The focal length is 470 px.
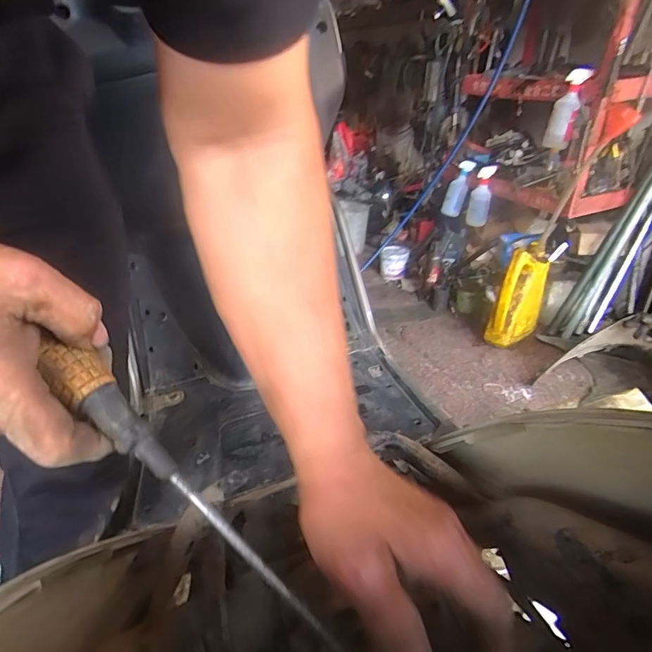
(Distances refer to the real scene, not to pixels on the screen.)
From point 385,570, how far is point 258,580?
0.656ft

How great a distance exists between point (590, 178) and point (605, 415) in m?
1.442

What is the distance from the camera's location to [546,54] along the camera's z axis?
1700 mm

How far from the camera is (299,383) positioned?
10.66 inches

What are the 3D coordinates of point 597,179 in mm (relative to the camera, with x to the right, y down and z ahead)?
(836, -450, 1443)

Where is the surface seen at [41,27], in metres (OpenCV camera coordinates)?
(-0.229, -0.240, 0.377)

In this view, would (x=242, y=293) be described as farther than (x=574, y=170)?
No

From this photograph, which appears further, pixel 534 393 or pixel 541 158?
pixel 541 158

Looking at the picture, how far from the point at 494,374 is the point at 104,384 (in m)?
1.219

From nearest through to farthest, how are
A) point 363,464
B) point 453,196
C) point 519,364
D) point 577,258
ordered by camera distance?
1. point 363,464
2. point 519,364
3. point 577,258
4. point 453,196

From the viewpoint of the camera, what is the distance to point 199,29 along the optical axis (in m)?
0.220

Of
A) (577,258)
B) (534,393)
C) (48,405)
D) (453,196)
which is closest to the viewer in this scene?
(48,405)

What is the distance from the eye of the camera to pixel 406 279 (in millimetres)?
1809

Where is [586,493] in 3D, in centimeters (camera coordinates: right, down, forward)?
(19.7, 12.6, 35.3)

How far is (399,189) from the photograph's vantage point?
2212mm

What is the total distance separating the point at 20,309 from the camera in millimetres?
210

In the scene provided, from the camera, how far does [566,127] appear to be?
1.444 metres

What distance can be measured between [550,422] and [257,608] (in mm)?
267

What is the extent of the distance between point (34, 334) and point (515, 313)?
134.0 centimetres

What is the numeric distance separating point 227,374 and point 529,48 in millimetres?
1715

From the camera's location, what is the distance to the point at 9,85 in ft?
1.175

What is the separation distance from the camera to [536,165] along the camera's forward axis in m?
1.575

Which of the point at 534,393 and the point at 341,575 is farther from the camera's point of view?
the point at 534,393
